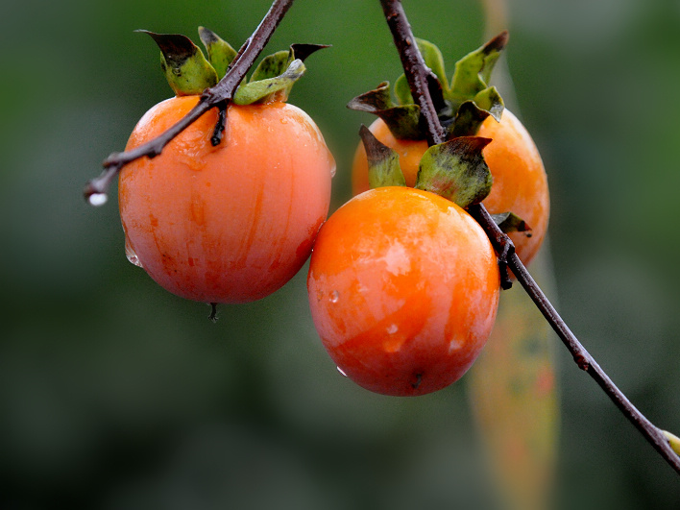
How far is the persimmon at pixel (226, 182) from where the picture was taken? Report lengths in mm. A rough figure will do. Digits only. 246
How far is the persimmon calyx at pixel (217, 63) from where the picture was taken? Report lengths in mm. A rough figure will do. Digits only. 278
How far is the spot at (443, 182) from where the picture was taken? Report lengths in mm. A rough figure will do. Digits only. 267
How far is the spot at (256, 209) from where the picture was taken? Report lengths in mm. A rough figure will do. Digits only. 250
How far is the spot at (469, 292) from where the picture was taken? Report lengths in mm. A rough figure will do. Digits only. 247
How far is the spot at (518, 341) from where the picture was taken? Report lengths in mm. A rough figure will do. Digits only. 365
